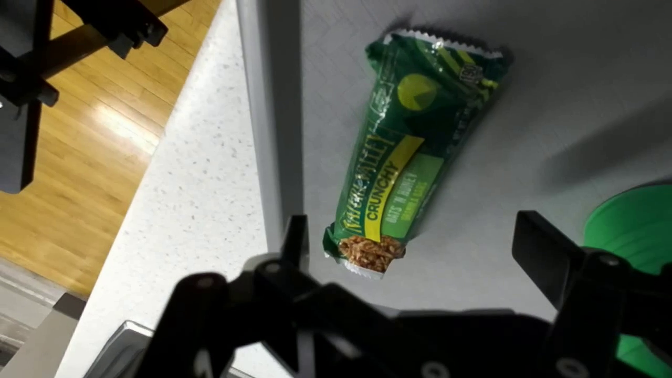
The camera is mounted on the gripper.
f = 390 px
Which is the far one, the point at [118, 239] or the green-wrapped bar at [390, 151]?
point at [118, 239]
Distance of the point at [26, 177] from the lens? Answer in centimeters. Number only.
36.5
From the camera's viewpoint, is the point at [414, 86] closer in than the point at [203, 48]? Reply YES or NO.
YES
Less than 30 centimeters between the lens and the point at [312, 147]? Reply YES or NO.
YES
